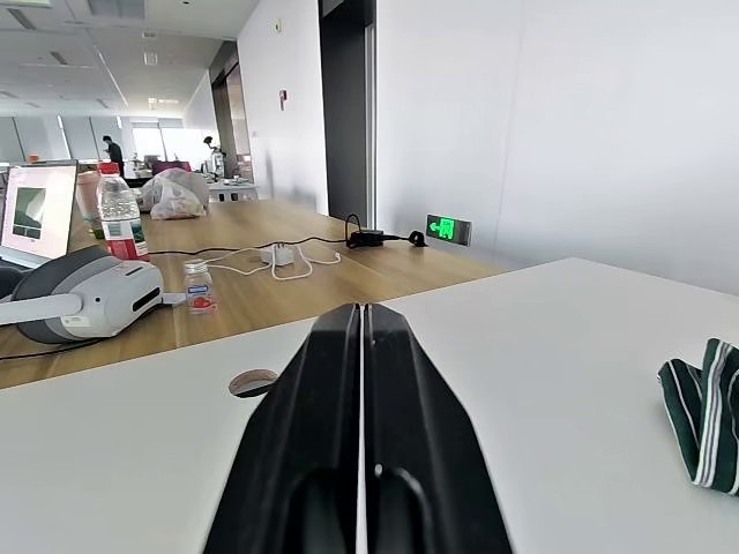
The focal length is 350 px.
Say the depth of the T-shirt near (x=707, y=416).
266mm
Could you work out the distance between the T-shirt near (x=707, y=416) and the wooden desk near (x=265, y=284)?
610mm
At what distance from the camera does the wooden desk near (x=265, y=284) appear?
652mm
